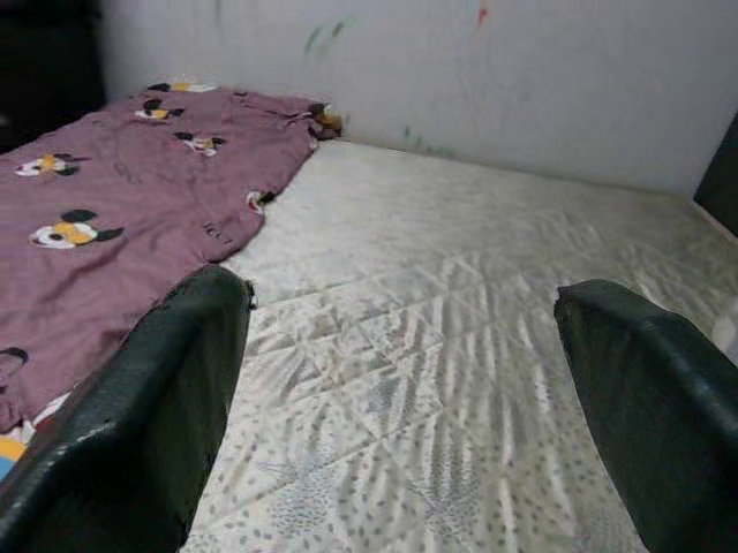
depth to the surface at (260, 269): 78.1 cm.
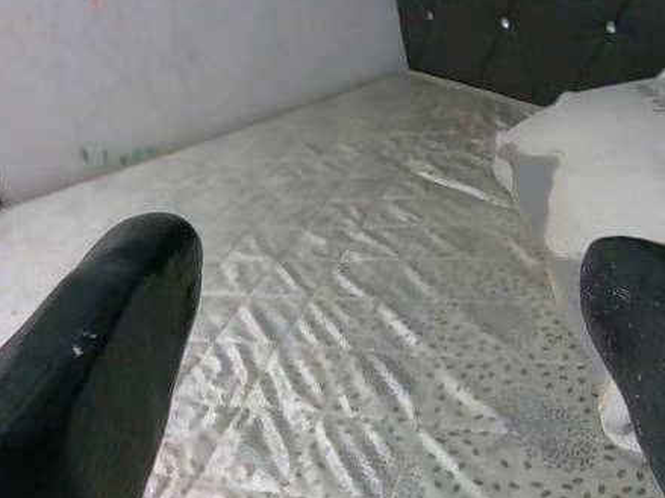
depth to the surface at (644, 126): 67.8 cm.
